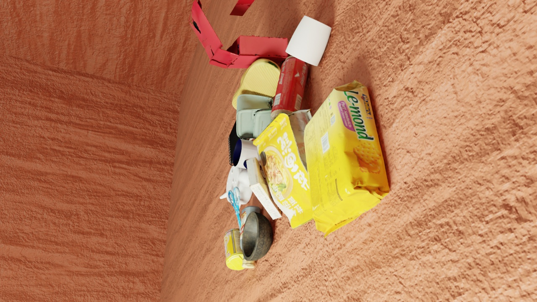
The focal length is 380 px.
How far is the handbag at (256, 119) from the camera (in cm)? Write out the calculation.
Edge pixels: (254, 94), (254, 138)
Actual size: about 12.1 cm
Size in pixels = 138 - 94 = 44 px
Depth = focal length * actual size / size in pixels = 380 * 12.1 / 44 = 104.5 cm
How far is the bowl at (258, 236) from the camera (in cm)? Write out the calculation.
Edge pixels: (261, 213), (251, 260)
Actual size: about 12.3 cm
Size in pixels = sqrt((261 - 251)^2 + (260 - 213)^2) = 48 px
Depth = focal length * actual size / size in pixels = 380 * 12.3 / 48 = 97.4 cm
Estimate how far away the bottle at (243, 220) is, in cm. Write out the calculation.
Edge pixels: (251, 205), (245, 268)
Actual size: about 17.4 cm
Size in pixels = sqrt((251 - 245)^2 + (268 - 205)^2) = 63 px
Depth = focal length * actual size / size in pixels = 380 * 17.4 / 63 = 105.0 cm
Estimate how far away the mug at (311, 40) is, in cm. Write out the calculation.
Edge pixels: (319, 21), (300, 60)
Actual size: about 9.9 cm
Size in pixels = sqrt((319 - 300)^2 + (60 - 21)^2) = 43 px
Depth = focal length * actual size / size in pixels = 380 * 9.9 / 43 = 87.5 cm
